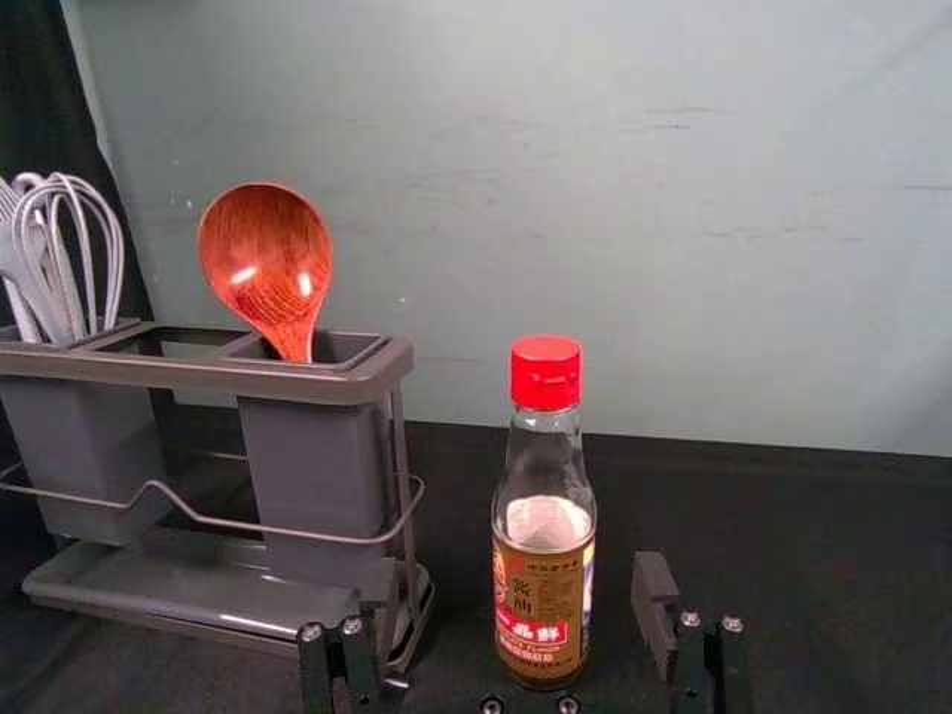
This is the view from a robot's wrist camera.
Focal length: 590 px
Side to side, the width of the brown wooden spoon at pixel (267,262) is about 6.1 cm.
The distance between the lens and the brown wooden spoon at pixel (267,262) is 28.4 cm.
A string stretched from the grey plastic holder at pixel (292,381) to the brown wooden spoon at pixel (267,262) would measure 7.5 cm.
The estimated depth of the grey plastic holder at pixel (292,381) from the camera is 24.2 cm.
